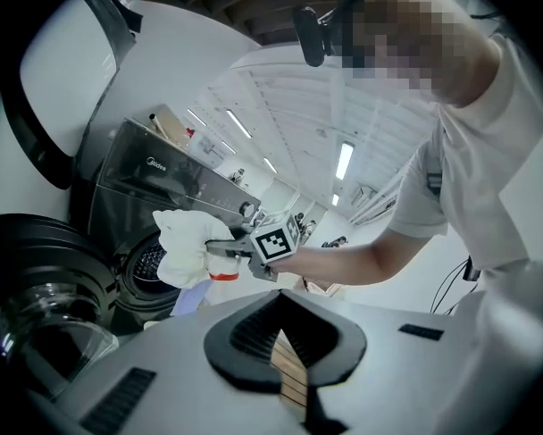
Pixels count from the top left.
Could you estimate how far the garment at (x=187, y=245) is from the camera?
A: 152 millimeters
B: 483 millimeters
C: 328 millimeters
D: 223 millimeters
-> D
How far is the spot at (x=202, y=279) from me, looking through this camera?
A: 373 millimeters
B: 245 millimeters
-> B
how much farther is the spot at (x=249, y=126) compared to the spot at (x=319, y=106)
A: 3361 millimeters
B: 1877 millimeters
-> B
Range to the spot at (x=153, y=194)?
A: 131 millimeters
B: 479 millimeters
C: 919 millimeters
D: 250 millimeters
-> D
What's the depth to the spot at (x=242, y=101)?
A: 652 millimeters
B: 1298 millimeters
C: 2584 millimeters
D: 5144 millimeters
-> C
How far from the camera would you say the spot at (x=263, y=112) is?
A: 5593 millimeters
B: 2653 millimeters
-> B
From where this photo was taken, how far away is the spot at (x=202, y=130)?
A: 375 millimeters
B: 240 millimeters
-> A
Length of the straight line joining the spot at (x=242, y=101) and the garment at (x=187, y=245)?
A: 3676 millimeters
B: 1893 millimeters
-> A
